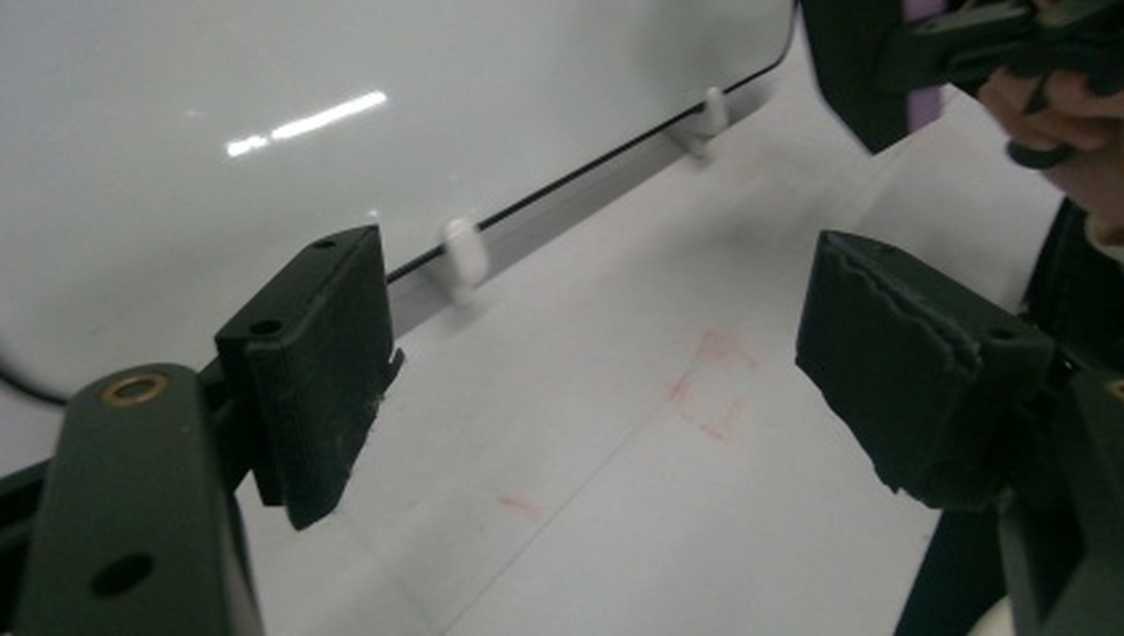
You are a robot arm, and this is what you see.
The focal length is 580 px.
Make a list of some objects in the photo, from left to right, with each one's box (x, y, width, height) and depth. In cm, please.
1. white board: [0, 0, 793, 390], 13.2 cm
2. white plastic clip: [440, 217, 50, 88], 19.1 cm
3. white plastic clip: [668, 87, 64, 72], 29.0 cm

